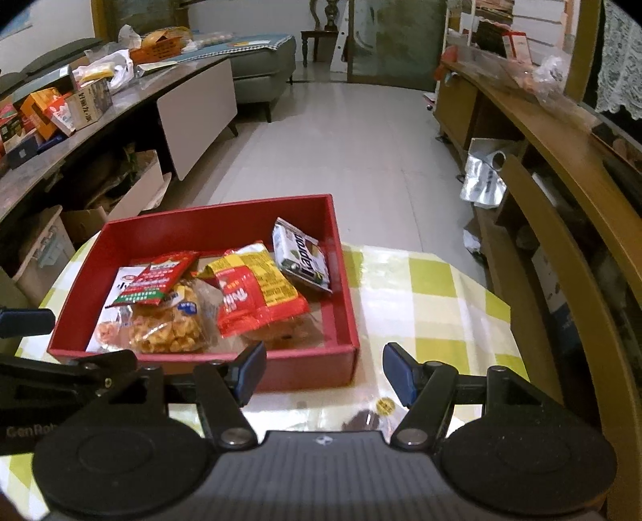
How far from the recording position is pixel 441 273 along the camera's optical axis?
0.337 m

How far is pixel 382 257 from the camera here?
352mm

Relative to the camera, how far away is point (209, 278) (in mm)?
249

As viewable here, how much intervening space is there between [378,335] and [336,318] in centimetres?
4.4

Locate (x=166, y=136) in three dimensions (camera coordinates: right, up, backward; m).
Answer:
(-0.425, 0.388, -0.665)

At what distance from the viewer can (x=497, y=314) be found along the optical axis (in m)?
0.331

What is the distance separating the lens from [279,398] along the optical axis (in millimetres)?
242

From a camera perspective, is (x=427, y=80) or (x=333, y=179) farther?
(x=427, y=80)

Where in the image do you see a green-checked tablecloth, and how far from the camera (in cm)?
[425, 305], 30.6 cm

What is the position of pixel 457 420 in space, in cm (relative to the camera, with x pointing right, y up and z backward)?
(11.5, -12.2, -21.9)

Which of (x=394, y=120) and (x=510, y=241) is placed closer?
(x=510, y=241)

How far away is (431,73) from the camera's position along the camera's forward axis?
5.850ft

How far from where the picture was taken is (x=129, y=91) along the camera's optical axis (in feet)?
2.131

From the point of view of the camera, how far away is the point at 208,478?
4.2 centimetres

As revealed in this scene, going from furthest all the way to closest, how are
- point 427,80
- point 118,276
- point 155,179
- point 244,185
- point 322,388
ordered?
point 427,80 → point 244,185 → point 155,179 → point 118,276 → point 322,388

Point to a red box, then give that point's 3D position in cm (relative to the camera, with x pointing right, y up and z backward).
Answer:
[305,361], at (-1.3, -5.7, -20.2)

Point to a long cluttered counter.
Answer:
(80, 132)

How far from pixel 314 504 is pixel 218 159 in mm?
1230

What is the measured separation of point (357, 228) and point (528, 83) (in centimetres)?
66.5

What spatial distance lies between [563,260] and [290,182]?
823 millimetres
